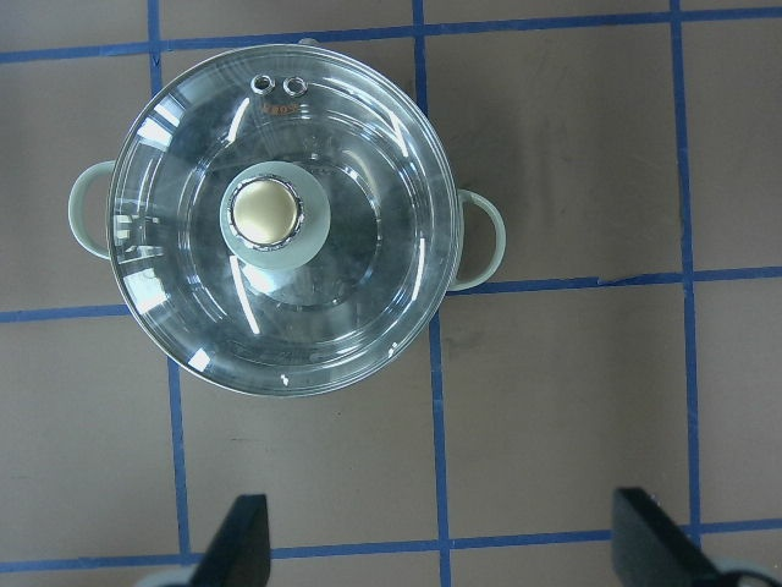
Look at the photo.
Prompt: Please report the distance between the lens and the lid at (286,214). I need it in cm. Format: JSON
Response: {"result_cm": 32.5}

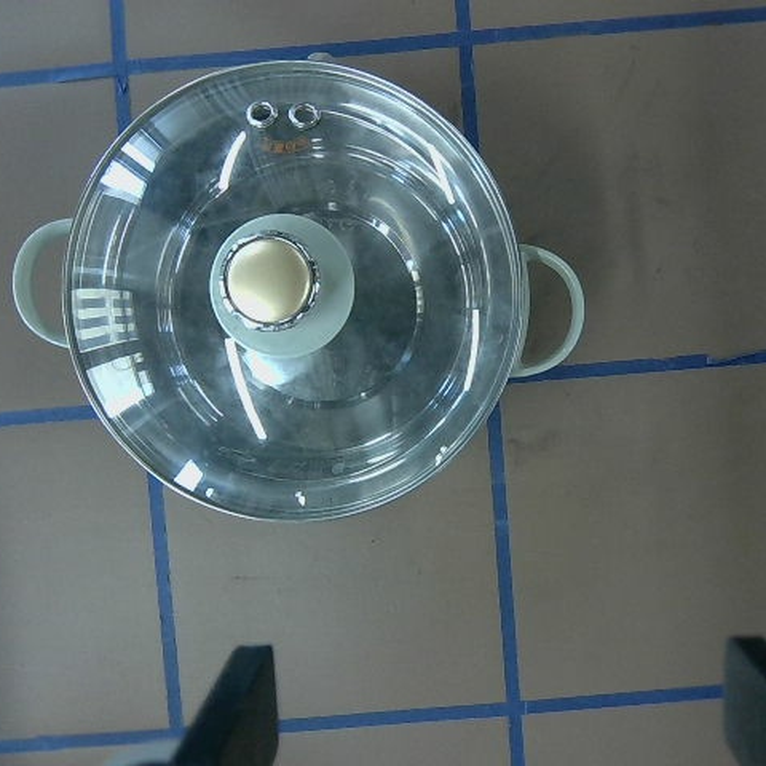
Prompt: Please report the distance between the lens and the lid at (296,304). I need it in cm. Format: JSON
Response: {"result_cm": 32.5}

